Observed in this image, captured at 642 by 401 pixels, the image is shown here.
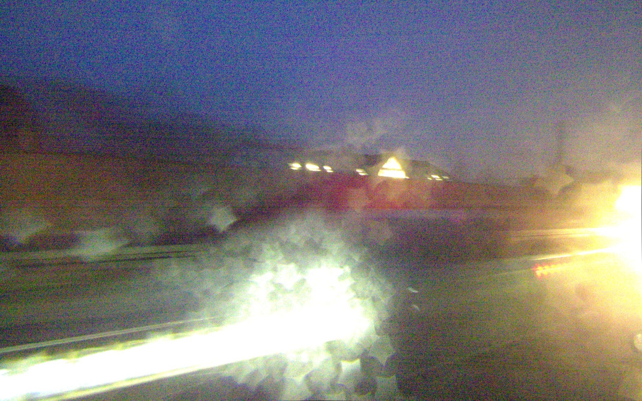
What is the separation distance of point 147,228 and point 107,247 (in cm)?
113

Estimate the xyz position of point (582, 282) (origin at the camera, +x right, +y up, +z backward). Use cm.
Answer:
(290, -86, -369)

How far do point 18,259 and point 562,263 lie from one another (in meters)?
6.55

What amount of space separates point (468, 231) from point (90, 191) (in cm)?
572

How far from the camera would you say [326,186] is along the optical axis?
25.2 ft

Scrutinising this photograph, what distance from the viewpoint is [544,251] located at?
3.52 m

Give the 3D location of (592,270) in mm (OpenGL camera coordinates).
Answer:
(3156, -766, -3867)

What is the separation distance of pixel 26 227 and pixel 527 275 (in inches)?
269

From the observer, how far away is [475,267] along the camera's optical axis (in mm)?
2950

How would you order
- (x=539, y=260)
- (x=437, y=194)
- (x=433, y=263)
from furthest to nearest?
(x=437, y=194), (x=539, y=260), (x=433, y=263)

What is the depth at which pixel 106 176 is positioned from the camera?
5517 mm

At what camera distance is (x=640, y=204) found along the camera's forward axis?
53.6 ft

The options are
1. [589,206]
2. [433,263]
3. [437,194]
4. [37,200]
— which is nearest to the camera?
[433,263]

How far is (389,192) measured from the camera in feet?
28.5

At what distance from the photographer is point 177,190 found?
6.08 meters

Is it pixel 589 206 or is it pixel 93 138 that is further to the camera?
pixel 589 206

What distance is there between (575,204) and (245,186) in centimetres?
1274

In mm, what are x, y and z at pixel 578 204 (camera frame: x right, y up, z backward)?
(10016, -65, -12922)

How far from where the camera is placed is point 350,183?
26.5ft

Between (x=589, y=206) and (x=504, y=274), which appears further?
(x=589, y=206)

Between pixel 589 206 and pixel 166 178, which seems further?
pixel 589 206

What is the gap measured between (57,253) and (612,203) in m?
19.1

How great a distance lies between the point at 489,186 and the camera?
431 inches
